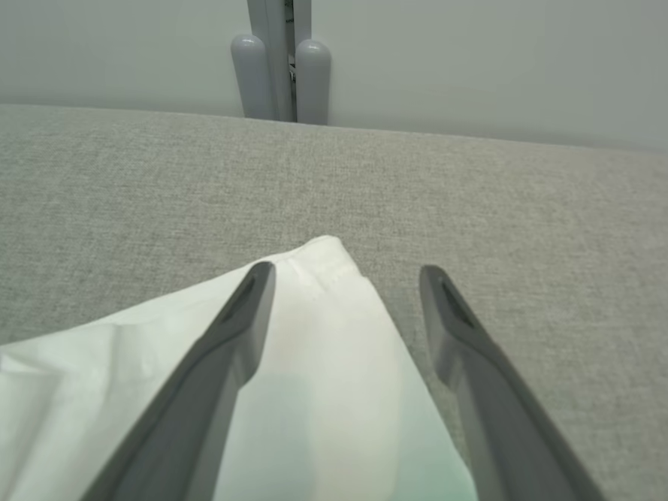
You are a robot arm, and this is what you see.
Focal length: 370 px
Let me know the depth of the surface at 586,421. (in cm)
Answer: 11.6 cm
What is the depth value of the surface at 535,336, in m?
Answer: 0.133 m
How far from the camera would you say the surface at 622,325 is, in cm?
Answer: 13.7 cm
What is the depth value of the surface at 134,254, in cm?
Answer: 14.3 cm
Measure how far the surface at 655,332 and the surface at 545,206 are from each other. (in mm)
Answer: 69 mm
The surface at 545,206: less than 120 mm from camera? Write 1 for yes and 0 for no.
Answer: 0
